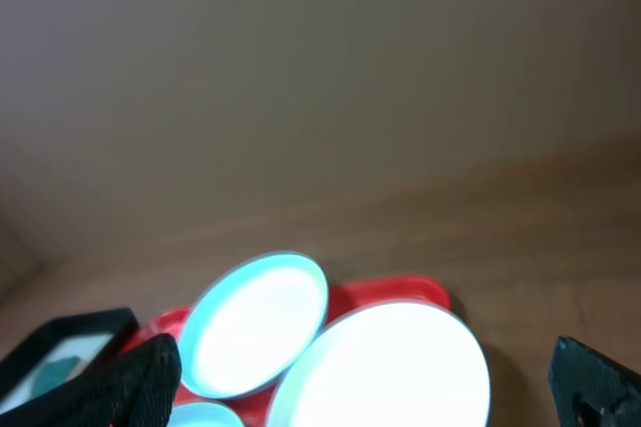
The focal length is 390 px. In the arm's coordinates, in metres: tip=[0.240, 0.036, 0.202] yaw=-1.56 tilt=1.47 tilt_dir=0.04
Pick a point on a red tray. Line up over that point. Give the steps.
Red tray: at (350, 295)
Going straight down, the gripper lands: below the image
Offset right in the image ≈ -0.085 m
Offset up in the image ≈ 0.261 m
Image right, in the arm's axes = (cos(yaw), sin(yaw)) = (cos(-1.56), sin(-1.56)) = (0.011, -1.000)
Image up, in the arm's axes = (-sin(yaw), cos(yaw)) = (1.000, 0.011)
Move = offset right · image right + offset up · image up = -0.085 · (0.011, -1.000) + 0.261 · (1.000, 0.011) = (0.260, 0.088) m
Target = tip + move = (0.240, 0.036) + (0.260, 0.088) = (0.500, 0.124) m
Distance to move = √(0.260² + 0.088²) = 0.274 m
Lined up already (within 0.02 m)? 0.274 ≥ 0.02, so no
